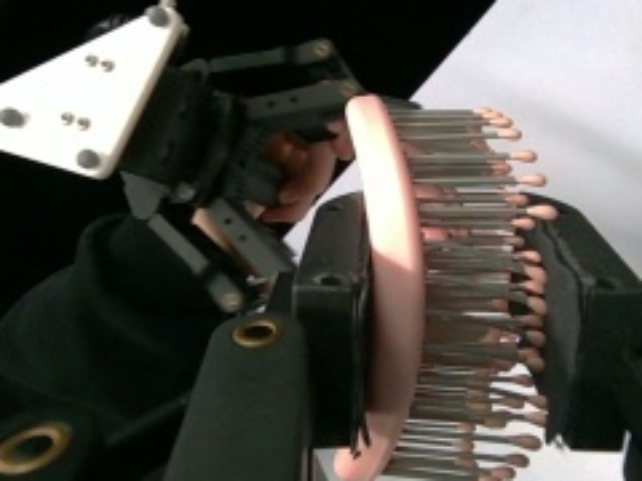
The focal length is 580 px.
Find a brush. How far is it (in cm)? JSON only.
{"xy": [458, 338], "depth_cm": 9.1}
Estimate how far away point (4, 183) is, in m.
1.053
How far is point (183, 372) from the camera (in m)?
0.336
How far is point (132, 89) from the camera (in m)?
0.203
